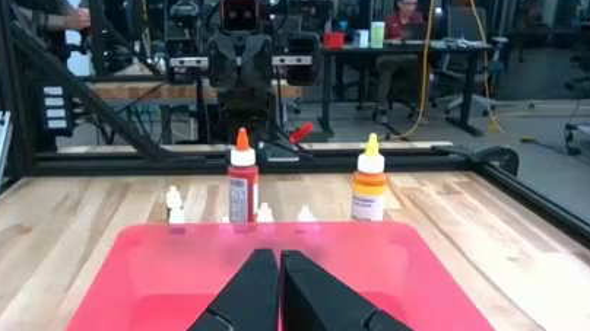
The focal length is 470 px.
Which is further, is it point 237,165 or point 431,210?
point 431,210

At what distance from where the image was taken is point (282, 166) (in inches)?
29.84

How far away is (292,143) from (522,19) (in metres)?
4.047

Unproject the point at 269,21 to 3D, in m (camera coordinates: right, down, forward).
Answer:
(-0.033, -0.173, 0.583)

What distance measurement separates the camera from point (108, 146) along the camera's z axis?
2.749ft

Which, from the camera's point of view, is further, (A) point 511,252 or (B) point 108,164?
(B) point 108,164

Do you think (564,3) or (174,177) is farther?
(564,3)

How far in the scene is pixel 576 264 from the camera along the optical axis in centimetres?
49.3

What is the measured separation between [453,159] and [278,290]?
0.753 meters

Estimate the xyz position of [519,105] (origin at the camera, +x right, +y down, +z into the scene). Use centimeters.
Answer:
(211.0, -56.0, 481.8)

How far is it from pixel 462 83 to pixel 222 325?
193.90 inches

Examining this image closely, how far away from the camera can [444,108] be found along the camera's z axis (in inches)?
187.16

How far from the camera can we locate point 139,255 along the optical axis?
403 mm

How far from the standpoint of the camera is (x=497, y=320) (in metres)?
0.399

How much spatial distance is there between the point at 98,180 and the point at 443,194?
1.664ft

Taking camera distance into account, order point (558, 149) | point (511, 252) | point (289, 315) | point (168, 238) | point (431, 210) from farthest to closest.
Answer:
point (558, 149)
point (431, 210)
point (511, 252)
point (168, 238)
point (289, 315)

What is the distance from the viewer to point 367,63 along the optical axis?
4.539 m

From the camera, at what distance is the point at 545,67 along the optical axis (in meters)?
4.586

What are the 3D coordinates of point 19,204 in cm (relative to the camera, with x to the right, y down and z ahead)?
(-37.3, 5.2, 60.2)

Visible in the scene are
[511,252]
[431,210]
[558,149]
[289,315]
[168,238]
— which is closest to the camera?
[289,315]

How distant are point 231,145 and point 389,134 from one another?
11.872 feet

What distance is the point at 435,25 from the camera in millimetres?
4151

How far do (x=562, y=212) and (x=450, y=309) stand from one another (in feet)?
1.134
